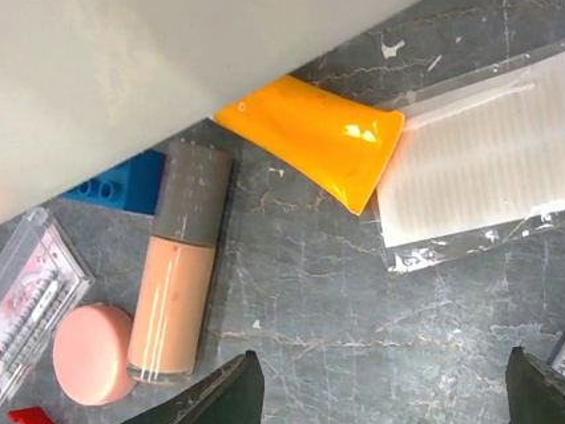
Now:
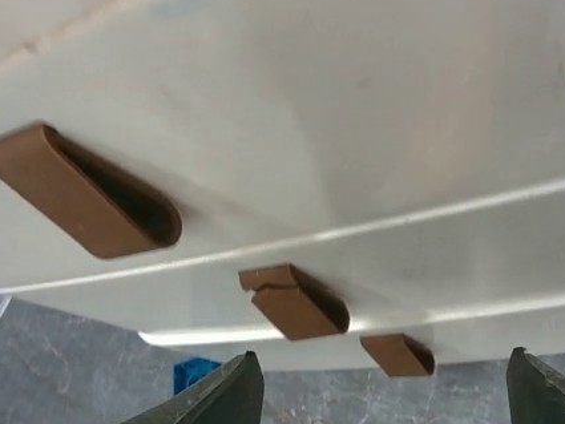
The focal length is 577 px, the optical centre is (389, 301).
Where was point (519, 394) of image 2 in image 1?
on the gripper
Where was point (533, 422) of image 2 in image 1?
on the gripper
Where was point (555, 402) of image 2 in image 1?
on the gripper
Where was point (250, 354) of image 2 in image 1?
on the gripper
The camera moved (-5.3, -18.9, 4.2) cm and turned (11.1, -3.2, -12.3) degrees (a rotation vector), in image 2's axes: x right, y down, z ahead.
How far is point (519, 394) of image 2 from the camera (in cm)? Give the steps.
Same point in image 1: it moves with the camera, so can't triangulate
Depth ~ 13.6 cm
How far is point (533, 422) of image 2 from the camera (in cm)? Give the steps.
Same point in image 1: it moves with the camera, so can't triangulate
Depth ~ 12.2 cm
